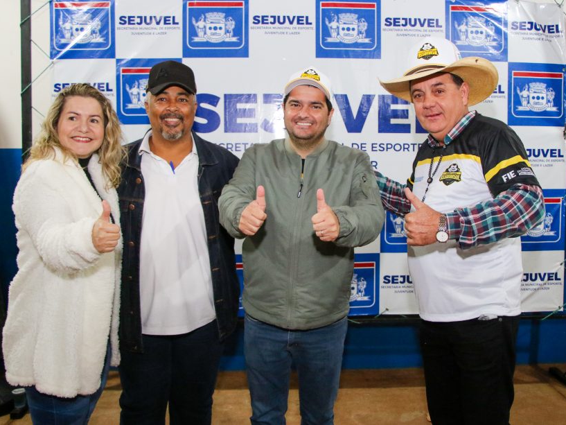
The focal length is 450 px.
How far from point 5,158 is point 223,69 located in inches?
63.2

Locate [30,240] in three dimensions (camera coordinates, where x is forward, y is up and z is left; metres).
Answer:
(1.41, -0.09, 0.78)

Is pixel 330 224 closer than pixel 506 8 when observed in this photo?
Yes

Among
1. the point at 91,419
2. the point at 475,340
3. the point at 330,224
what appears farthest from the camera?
the point at 91,419

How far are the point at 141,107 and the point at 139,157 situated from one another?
106cm

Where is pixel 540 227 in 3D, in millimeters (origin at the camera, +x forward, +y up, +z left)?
(2809, -94, -1595)

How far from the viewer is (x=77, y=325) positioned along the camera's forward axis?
1399 mm

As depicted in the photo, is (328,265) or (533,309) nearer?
(328,265)

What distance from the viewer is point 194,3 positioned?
2.63 metres

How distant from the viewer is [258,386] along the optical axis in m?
1.70

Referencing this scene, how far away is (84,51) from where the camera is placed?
2.62 meters

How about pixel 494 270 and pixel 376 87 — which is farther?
pixel 376 87

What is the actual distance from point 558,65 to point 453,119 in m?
1.58

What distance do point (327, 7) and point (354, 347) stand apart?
86.5 inches

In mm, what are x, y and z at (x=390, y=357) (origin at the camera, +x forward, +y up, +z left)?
(3160, -1008, -747)

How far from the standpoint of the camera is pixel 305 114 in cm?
166

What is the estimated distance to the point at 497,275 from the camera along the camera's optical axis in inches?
64.2

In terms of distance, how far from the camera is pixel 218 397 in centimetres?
275

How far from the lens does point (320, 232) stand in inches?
53.8

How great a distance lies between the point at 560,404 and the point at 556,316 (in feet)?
1.68

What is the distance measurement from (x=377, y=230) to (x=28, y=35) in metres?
2.31

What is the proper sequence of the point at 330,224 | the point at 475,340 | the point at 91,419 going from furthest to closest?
the point at 91,419, the point at 475,340, the point at 330,224

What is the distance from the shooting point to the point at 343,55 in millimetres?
2667
